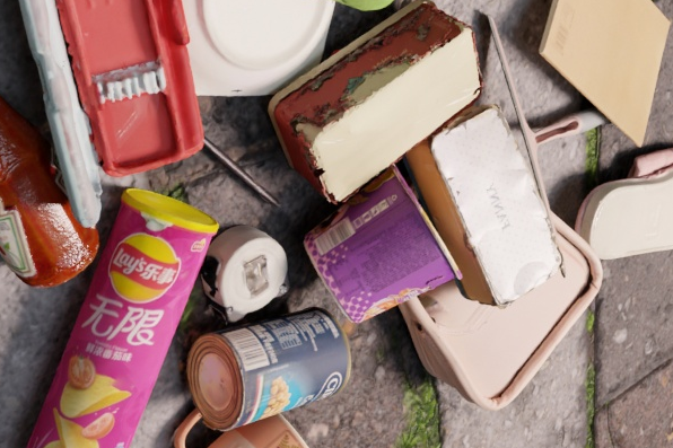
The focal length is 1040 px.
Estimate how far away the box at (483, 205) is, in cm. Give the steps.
Endpoints: (448, 121), (526, 293)
Real size ≈ 16.5 cm
Size in the image = √((526 - 448)² + (293 - 121)²) = 189 px
Depth = focal length × real size / size in the image = 1040 × 16.5 / 189 = 90.8 cm
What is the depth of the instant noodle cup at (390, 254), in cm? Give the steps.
Endpoints: (360, 189), (421, 294)
Real size ≈ 10.0 cm
Size in the image = √((421 - 360)² + (294 - 189)²) = 121 px
Depth = focal length × real size / size in the image = 1040 × 10.0 / 121 = 86.0 cm
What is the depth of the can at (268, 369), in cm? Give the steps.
Endpoints: (190, 391), (346, 339)
Real size ≈ 13.1 cm
Size in the image = √((346 - 190)² + (391 - 339)²) = 164 px
Depth = focal length × real size / size in the image = 1040 × 13.1 / 164 = 83.1 cm
